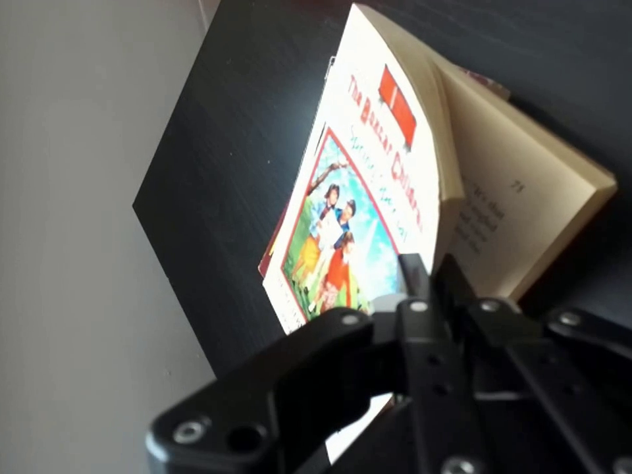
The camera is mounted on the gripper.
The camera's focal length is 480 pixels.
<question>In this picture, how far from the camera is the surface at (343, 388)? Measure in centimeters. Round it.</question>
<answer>12 centimetres.</answer>
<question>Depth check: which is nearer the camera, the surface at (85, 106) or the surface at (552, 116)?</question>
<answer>The surface at (552, 116).</answer>
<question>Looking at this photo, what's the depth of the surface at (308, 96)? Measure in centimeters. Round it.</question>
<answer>37 centimetres.</answer>
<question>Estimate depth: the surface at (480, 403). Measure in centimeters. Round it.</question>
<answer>9 centimetres.</answer>
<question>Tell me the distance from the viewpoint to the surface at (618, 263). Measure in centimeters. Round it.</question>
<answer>22 centimetres.</answer>
